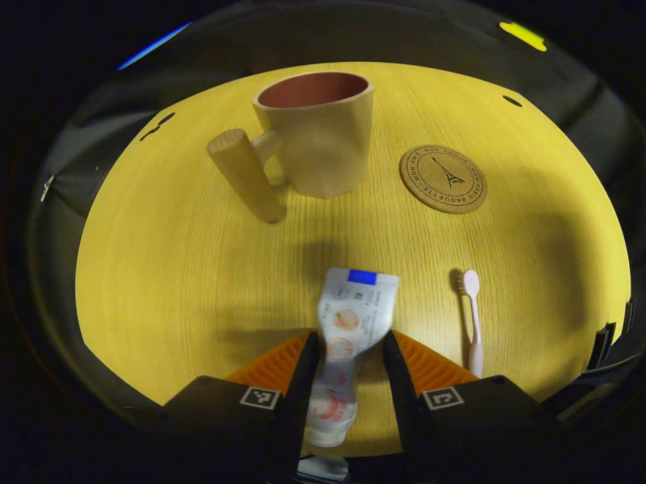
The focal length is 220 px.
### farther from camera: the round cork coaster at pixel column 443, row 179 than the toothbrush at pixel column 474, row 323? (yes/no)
yes

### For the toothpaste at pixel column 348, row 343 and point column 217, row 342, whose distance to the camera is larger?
point column 217, row 342

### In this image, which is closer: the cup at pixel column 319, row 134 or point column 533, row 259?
the cup at pixel column 319, row 134

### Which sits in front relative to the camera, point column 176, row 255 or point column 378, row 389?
point column 378, row 389

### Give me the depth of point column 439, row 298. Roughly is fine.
15 cm

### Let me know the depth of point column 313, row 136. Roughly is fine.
12 cm

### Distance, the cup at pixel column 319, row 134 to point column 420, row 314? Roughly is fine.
16 cm

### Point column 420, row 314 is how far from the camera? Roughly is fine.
14 cm

